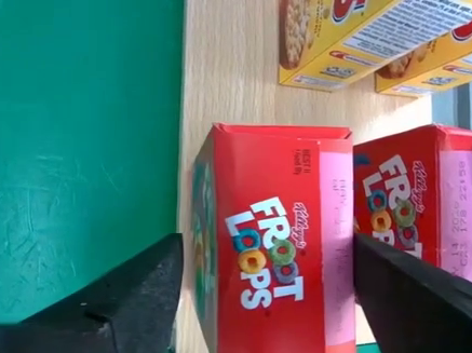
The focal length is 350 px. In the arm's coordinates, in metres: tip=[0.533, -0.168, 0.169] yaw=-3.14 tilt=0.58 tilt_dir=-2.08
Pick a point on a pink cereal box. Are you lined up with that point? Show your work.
Pink cereal box: at (271, 250)
Where the gripper would land: (275, 250)
Offset right in the picture ≈ -0.009 m
Offset up in the picture ≈ 0.001 m
Picture right, in the arm's axes = (cos(yaw), sin(yaw)) = (cos(-3.14), sin(-3.14)) = (-1.000, -0.002)
Picture up, in the arm's axes = (-sin(yaw), cos(yaw)) = (0.002, -1.000)
Move = offset right × picture right + offset up × picture up = -0.009 × (-1.000, -0.002) + 0.001 × (0.002, -1.000) = (0.009, -0.001) m
New position = tip + move = (0.533, -0.168) + (0.009, -0.001) = (0.542, -0.169) m
Distance to move = √(0.009² + (-0.001)²) = 0.009 m
Lined up (within 0.02 m)? 0.009 < 0.02, so yes
